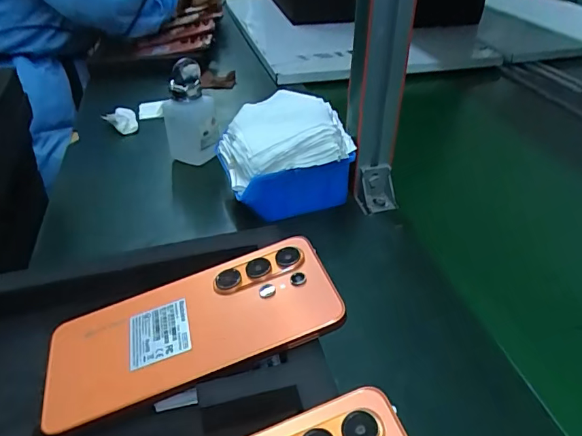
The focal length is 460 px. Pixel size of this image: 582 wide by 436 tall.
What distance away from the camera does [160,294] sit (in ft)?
0.962

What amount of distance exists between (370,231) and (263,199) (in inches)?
4.73

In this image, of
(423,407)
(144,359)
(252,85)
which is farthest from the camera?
(252,85)

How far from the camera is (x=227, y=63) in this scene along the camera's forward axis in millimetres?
1027

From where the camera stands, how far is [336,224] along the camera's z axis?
52.2 cm

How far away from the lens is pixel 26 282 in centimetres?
30.7

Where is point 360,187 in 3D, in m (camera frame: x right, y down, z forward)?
(0.078, -0.035, 0.519)

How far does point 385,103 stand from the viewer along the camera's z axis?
47.4 centimetres

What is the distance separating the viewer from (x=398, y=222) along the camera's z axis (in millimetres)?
493

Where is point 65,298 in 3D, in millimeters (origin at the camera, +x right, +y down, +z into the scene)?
(-151, 54, 310)

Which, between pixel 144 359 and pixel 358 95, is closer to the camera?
pixel 144 359

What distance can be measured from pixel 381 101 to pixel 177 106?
256 millimetres

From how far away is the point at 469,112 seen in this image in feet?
3.291

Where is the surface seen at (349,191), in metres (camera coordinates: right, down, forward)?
(0.066, -0.030, 0.520)

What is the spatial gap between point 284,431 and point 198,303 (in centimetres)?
10.2

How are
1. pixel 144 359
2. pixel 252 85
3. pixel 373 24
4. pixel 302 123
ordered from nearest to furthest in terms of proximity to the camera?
pixel 144 359 < pixel 373 24 < pixel 302 123 < pixel 252 85

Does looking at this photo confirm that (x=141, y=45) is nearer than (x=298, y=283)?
No

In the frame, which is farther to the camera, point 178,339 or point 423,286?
point 423,286

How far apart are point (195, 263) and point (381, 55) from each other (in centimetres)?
26.9

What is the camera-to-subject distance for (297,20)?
1244mm

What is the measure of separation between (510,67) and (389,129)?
582mm

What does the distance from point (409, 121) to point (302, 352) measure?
0.840 m

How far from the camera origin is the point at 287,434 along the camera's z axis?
0.679 ft
